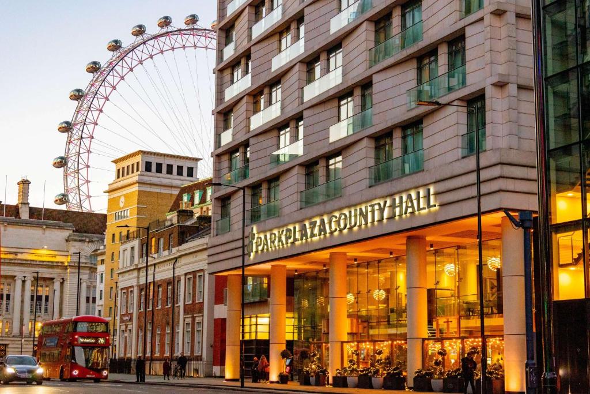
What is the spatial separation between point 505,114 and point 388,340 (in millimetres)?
16062

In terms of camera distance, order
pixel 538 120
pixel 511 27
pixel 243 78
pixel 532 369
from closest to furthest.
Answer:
pixel 532 369 < pixel 538 120 < pixel 511 27 < pixel 243 78

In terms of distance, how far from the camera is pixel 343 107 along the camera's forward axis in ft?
165

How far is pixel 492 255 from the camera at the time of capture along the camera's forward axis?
4388 cm

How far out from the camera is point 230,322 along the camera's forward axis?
62688 mm

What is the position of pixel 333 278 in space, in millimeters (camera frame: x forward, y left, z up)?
(50531, -2109, -4471)

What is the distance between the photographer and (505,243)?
38.0 metres

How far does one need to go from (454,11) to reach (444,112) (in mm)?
4502

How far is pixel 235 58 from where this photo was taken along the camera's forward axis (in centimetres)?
6397

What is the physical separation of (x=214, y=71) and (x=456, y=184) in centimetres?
3211

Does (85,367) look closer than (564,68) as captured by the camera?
No

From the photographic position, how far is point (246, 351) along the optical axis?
6631 centimetres

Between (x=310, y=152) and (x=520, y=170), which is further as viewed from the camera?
(x=310, y=152)

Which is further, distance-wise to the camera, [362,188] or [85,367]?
[85,367]

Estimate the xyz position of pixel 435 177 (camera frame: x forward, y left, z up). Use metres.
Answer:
(40.72, -6.25, 0.87)

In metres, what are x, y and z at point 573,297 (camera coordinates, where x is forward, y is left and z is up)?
(32.47, -9.85, -3.57)

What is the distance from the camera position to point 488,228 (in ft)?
136

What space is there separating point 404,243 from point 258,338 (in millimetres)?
21877

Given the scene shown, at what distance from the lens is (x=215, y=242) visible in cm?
6359

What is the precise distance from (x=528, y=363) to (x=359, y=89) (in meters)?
25.0

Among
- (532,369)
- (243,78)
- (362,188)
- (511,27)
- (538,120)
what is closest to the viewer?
(532,369)

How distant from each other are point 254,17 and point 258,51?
330 cm

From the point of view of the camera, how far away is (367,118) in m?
47.3
